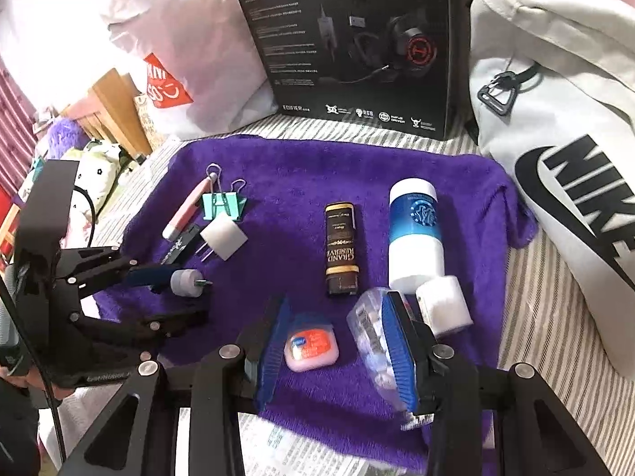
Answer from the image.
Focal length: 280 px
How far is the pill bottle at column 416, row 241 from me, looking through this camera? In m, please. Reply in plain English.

In this image, the depth of the pill bottle at column 416, row 241 is roughly 0.163 m.

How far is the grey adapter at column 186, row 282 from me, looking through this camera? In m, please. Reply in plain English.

In this image, the depth of the grey adapter at column 186, row 282 is roughly 0.195 m.

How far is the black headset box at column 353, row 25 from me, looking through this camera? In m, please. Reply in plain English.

In this image, the depth of the black headset box at column 353, row 25 is roughly 0.194 m.

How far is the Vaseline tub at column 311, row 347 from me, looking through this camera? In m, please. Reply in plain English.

In this image, the depth of the Vaseline tub at column 311, row 347 is roughly 0.154 m.

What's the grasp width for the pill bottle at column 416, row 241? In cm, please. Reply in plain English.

From the image, the width of the pill bottle at column 416, row 241 is estimated at 3.3 cm.

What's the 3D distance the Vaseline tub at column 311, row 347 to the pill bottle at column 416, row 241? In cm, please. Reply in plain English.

The real-world distance between the Vaseline tub at column 311, row 347 and the pill bottle at column 416, row 241 is approximately 8.9 cm.

